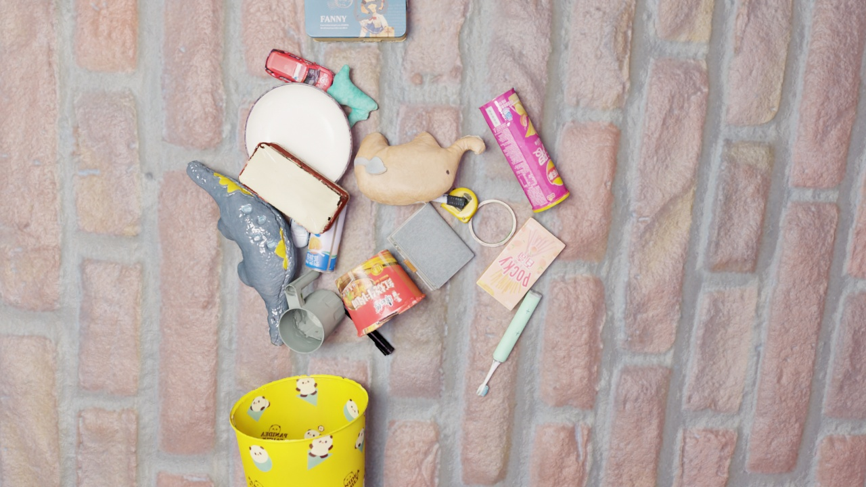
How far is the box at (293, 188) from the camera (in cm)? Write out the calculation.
Opposite edges: (249, 158), (337, 218)
Real span parallel to the image plane ≈ 17.5 cm
Span in the image = sqrt((337 - 249)^2 + (218 - 158)^2) = 107 px
Focal length ≈ 620 px
Distance from the camera = focal length * real span / span in the image = 620 * 17.5 / 107 = 101.4 cm
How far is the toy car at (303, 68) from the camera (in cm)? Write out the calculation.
Opposite edges: (266, 58), (331, 84)
Real span parallel to the image plane ≈ 12.0 cm
Span in the image = sqrt((331 - 266)^2 + (84 - 58)^2) = 70 px
Distance from the camera = focal length * real span / span in the image = 620 * 12.0 / 70 = 106.3 cm
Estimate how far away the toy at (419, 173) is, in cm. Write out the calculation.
Opposite edges: (356, 152), (484, 150)
Real span parallel to the image plane ≈ 22.0 cm
Span in the image = sqrt((484 - 356)^2 + (152 - 150)^2) = 128 px
Distance from the camera = focal length * real span / span in the image = 620 * 22.0 / 128 = 106.6 cm
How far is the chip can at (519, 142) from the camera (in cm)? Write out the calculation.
Opposite edges: (496, 97), (553, 206)
Real span parallel to the image plane ≈ 21.5 cm
Span in the image = sqrt((553 - 496)^2 + (206 - 97)^2) = 123 px
Distance from the camera = focal length * real span / span in the image = 620 * 21.5 / 123 = 108.4 cm
